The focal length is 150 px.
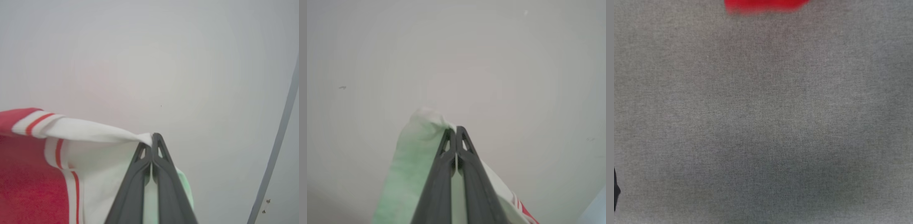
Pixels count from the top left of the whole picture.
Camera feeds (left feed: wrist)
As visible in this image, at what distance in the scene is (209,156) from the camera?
309 millimetres

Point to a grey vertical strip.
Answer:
(283, 134)

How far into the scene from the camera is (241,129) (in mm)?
305

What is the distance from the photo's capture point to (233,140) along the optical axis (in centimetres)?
30.5

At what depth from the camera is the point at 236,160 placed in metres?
0.311
